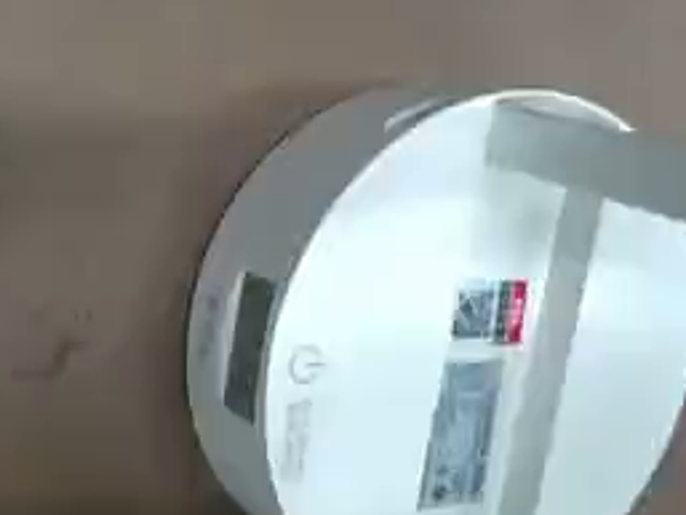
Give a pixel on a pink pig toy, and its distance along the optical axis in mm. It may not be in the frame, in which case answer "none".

none

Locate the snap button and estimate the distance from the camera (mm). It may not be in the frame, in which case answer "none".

none

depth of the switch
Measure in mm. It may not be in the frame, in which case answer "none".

194 millimeters

